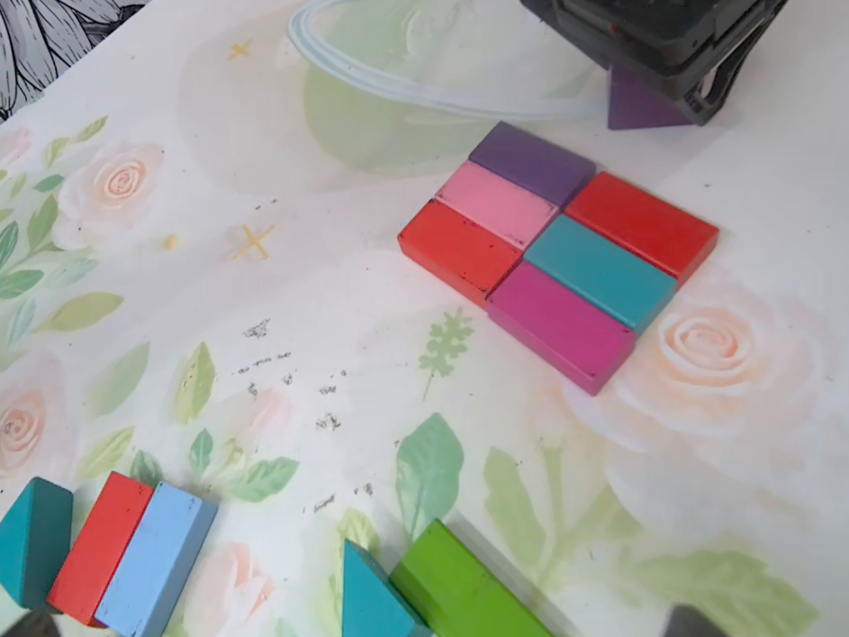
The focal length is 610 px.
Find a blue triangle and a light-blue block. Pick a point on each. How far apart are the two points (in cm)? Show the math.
Blue triangle: at (22, 554), depth ≈ 28.0 cm
Light-blue block: at (136, 607), depth ≈ 26.4 cm
Difference in the image plane ≈ 6.0 cm
Depth difference = 28.0 - 26.4 = 1.6 cm
Straight-line distance = √(difference in the image plane² + depth difference²) = √(6.0² + 1.6²) = 6.2 cm
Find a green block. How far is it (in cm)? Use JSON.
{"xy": [478, 618], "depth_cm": 22.2}
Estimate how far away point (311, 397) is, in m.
0.305
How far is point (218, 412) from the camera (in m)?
0.317
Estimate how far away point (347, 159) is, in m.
0.377
